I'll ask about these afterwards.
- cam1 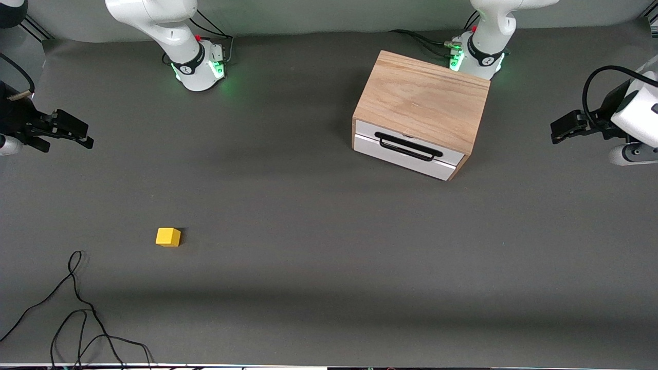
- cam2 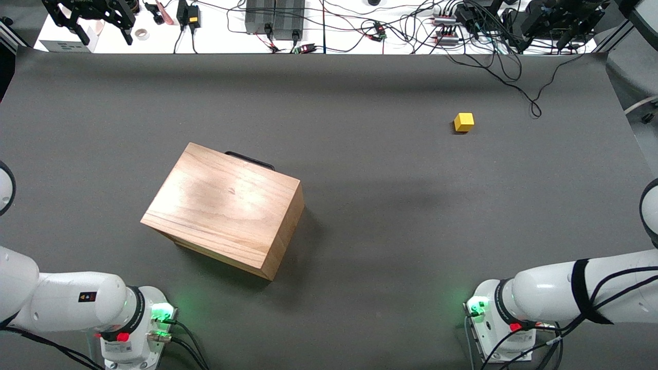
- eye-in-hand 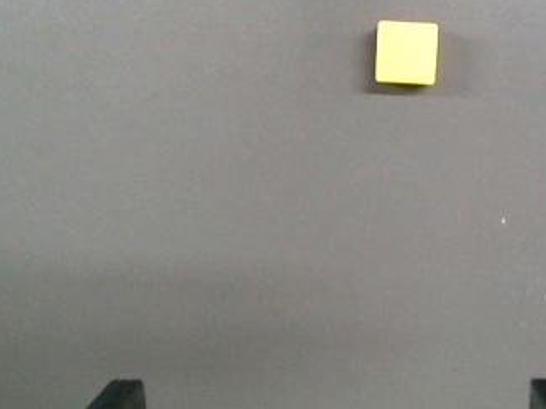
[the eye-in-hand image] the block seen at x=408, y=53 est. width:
55 millimeters
